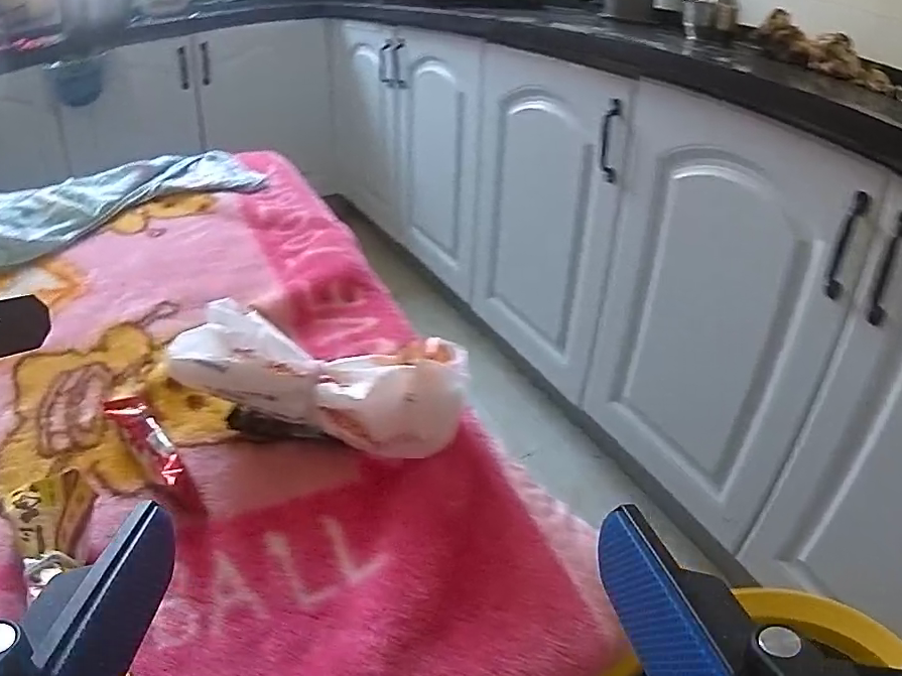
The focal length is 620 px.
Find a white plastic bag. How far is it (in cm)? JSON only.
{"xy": [389, 404], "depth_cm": 31.1}
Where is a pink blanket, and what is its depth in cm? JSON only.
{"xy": [361, 623], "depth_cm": 25.3}
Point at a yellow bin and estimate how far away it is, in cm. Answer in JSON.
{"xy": [825, 623], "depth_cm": 28.0}
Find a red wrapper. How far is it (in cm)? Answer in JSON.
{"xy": [148, 441], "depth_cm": 33.6}
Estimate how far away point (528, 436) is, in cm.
118.2
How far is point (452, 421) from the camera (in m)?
0.316
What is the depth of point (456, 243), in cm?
138.3
